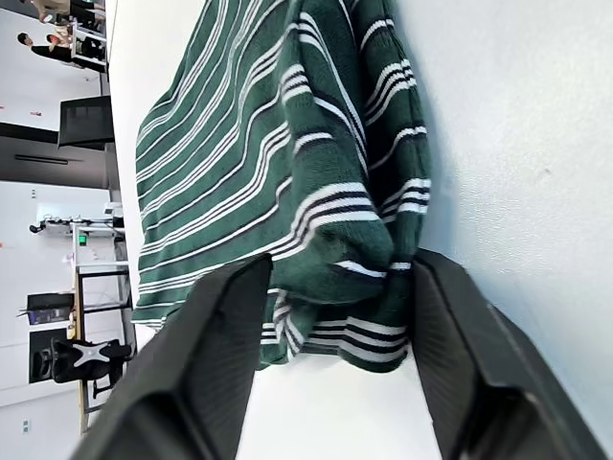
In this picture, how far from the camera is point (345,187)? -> approximately 8.1 cm
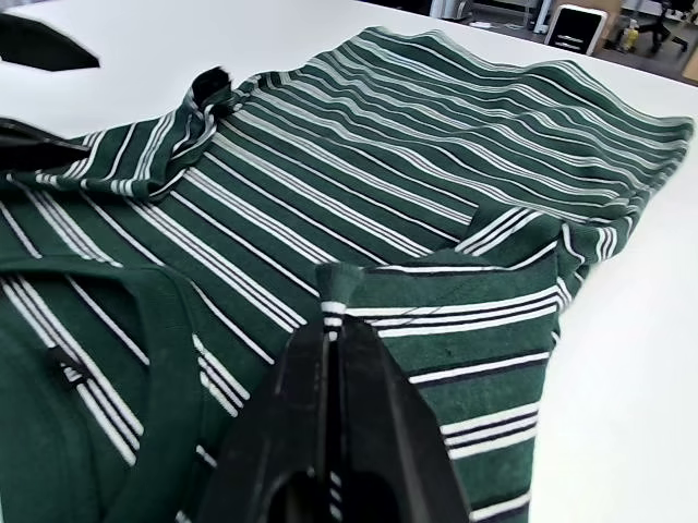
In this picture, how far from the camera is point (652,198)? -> approximately 22.0 cm
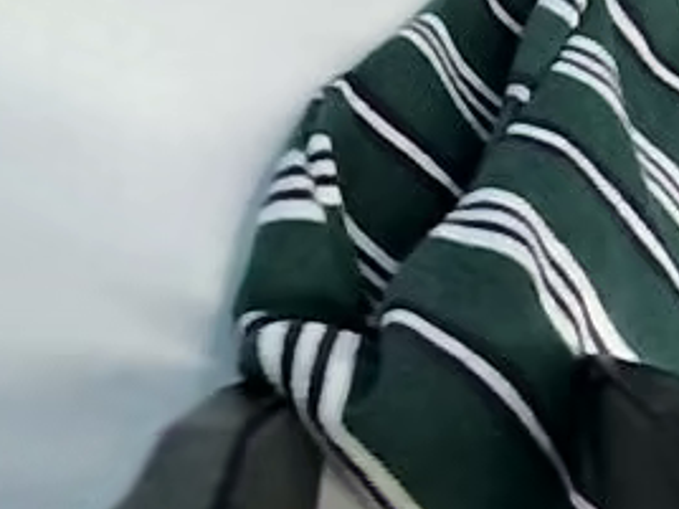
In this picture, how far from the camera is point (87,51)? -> approximately 10.7 cm
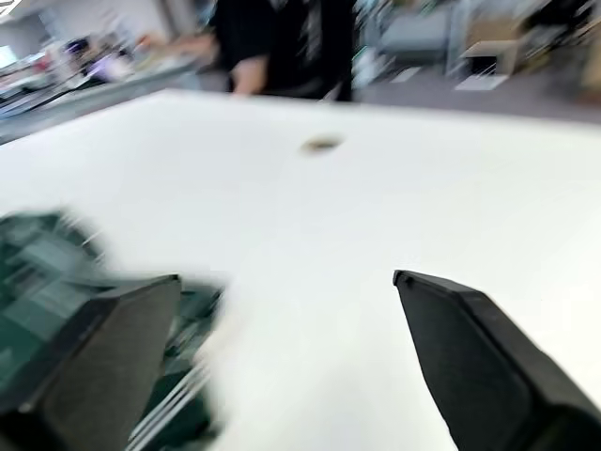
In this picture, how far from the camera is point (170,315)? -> approximately 9.5 cm
